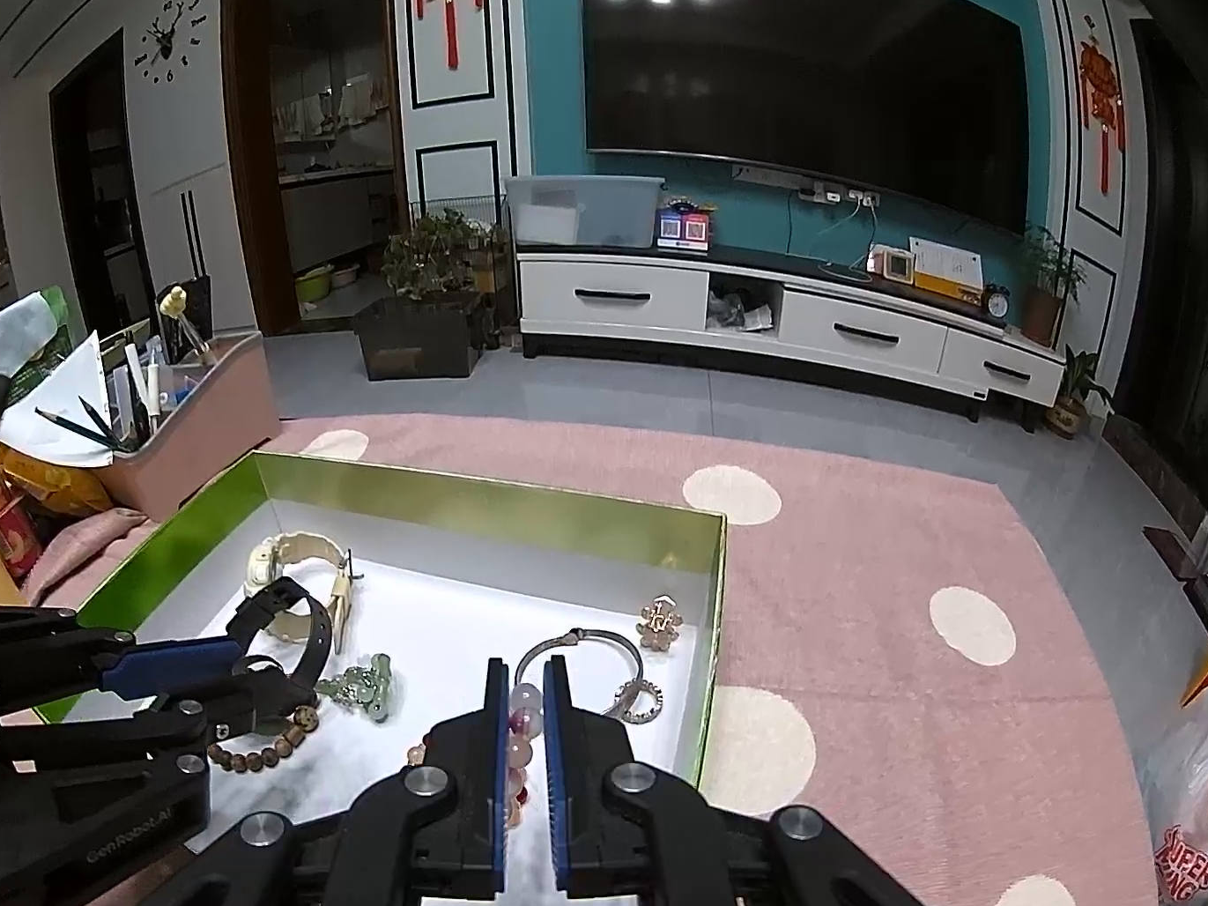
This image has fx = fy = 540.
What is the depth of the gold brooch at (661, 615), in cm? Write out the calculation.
Physical span ≈ 2.7 cm
Opposite edges: (652, 649), (667, 596)
Span in pixels = √((667 − 652)² + (649 − 596)²) = 55 px
Distance = focal length × physical span / span in pixels = 540 × 2.7 / 55 = 26.5 cm
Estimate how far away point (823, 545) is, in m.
0.320
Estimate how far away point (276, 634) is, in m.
0.273
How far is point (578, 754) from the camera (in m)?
0.086
